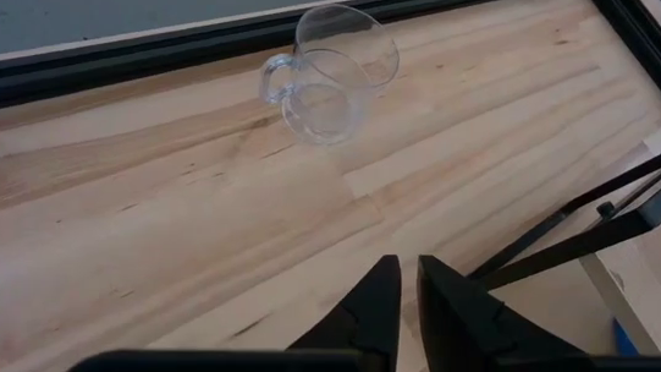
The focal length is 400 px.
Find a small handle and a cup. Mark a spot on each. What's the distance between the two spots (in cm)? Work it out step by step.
Small handle: pixel (281, 60), depth ≈ 25.2 cm
Cup: pixel (341, 64), depth ≈ 33.0 cm
Gap in the image plane ≈ 4.1 cm
Depth gap = 33.0 - 25.2 = 7.8 cm
Distance = √(gap in the image plane² + depth gap²) = √(4.1² + 7.8²) = 8.8 cm
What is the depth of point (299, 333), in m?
0.269
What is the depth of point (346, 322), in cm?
6.8
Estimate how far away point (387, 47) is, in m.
0.300
